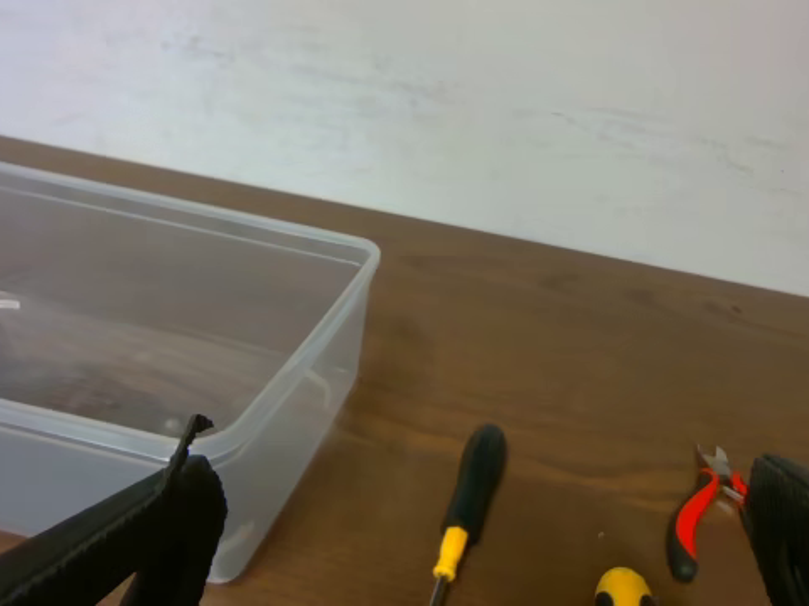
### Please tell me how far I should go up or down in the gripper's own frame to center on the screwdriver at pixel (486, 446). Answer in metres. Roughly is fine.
For the arm to point straight at the screwdriver at pixel (486, 446), its up/down shift in gripper coordinates is 0.14m down.

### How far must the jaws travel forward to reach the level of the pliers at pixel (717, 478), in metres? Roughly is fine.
Moving straight along its axis, the tool tip reaches the level of the pliers at pixel (717, 478) after 0.19m.

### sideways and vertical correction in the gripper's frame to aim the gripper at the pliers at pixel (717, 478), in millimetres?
In the gripper's own frame, pointing the fingers straight at the pliers at pixel (717, 478) calls for a shift of 148mm to the right and 172mm down.

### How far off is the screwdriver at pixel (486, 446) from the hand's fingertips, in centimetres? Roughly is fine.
Right now, the screwdriver at pixel (486, 446) is 24cm from the gripper tips.

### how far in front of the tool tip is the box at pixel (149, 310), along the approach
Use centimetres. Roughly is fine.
Depth-wise, along the approach, the box at pixel (149, 310) lies in front of the fingers by 28cm.

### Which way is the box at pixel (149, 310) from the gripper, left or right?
To line up with the box at pixel (149, 310), the gripper must shift left.

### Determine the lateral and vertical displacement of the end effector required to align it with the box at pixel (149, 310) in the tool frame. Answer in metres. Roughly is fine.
The in-plane displacement from the gripper axis to the box at pixel (149, 310) amounts to 0.24m to the left and 0.10m down.

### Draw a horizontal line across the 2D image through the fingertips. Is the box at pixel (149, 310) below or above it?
The box at pixel (149, 310) appears above the fingertips in the 2D image.

